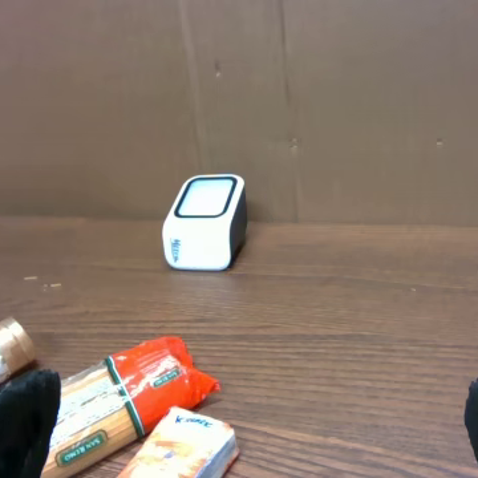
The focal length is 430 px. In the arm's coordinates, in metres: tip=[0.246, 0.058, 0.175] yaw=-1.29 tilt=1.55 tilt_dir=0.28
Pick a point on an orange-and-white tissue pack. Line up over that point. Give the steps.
Orange-and-white tissue pack: pixel (189, 450)
Going straight down, the gripper lands: below the picture
Offset right in the picture ~ -0.063 m
Offset up in the picture ~ 0.115 m
Picture right, in the arm's axes = (cos(yaw), sin(yaw)) = (cos(-1.29), sin(-1.29)) = (0.277, -0.961)
Picture up, in the arm's axes = (-sin(yaw), cos(yaw)) = (0.961, 0.277)
Move = offset right * picture right + offset up * picture up = -0.063 * (0.277, -0.961) + 0.115 * (0.961, 0.277) = (0.093, 0.092) m
Goal = tip + move = (0.246, 0.058) + (0.093, 0.092) = (0.339, 0.150) m
Length of the move = sqrt(0.093**2 + 0.092**2) = 0.131 m
Lined up to begin with (within 0.02 m)? 0.131 >= 0.02, so no
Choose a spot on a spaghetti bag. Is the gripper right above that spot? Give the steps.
Spaghetti bag: pixel (121, 396)
Going straight down, the gripper lands: below the picture
Offset right in the picture ~ -0.119 m
Offset up in the picture ~ 0.161 m
Picture right, in the arm's axes = (cos(yaw), sin(yaw)) = (cos(-1.29), sin(-1.29)) = (0.277, -0.961)
Picture up, in the arm's axes = (-sin(yaw), cos(yaw)) = (0.961, 0.277)
Move = offset right * picture right + offset up * picture up = -0.119 * (0.277, -0.961) + 0.161 * (0.961, 0.277) = (0.122, 0.159) m
Goal = tip + move = (0.246, 0.058) + (0.122, 0.159) = (0.368, 0.217) m
Length of the move = sqrt(0.122**2 + 0.159**2) = 0.200 m
Lined up (within 0.02 m)? 0.200 >= 0.02, so no
